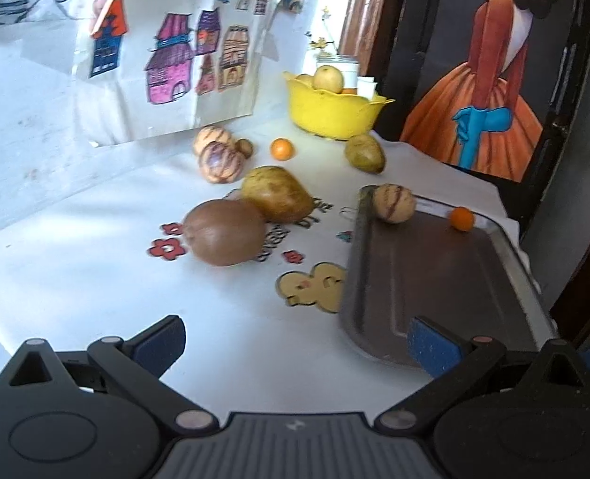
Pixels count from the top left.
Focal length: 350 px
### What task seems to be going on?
Probably sorting fruit onto a tray.

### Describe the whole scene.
A white table decorated with painted shapes holds several round, fruit-like objects, a dark tray and a yellow bowl. Drawings of colourful houses hang on the left, and a large painting of a figure in an orange skirt stands at the back. A black gripper with blue pads is visible along the bottom.

### Is the striped tan melon at (392, 202) more remote from the camera than the yellow-green pear at (279, 193)?
Yep

### Please report the distance between the lens and the small orange at (462, 218).
39.2 cm

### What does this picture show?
It shows a gripper facing a decorated white table with fruit-like objects, a dark tray and a yellow bowl.

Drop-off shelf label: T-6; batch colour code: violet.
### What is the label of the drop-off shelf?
The drop-off shelf label is T-6.

